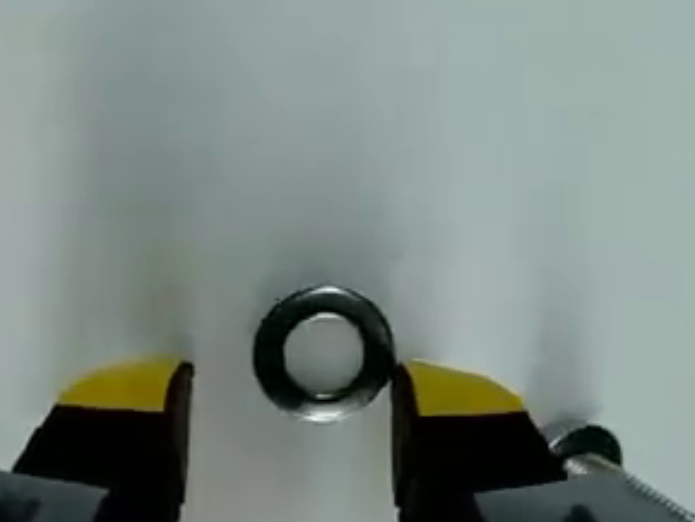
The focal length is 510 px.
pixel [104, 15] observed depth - 4.7 inches
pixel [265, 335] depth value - 5.0 inches
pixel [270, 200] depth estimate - 5.1 inches
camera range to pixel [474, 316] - 5.4 inches
